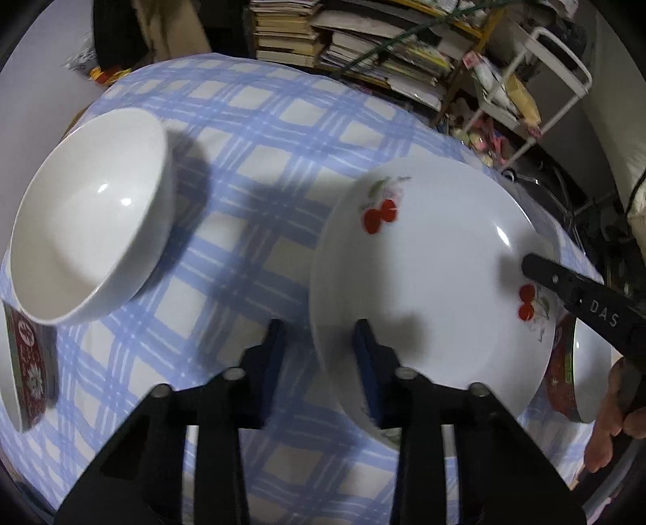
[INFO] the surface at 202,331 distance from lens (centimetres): 12.3
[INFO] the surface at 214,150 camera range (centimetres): 15.6
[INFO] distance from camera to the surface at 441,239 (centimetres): 15.5
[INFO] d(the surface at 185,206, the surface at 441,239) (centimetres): 17.4
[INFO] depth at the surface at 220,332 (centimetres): 12.4
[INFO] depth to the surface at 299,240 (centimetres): 14.1
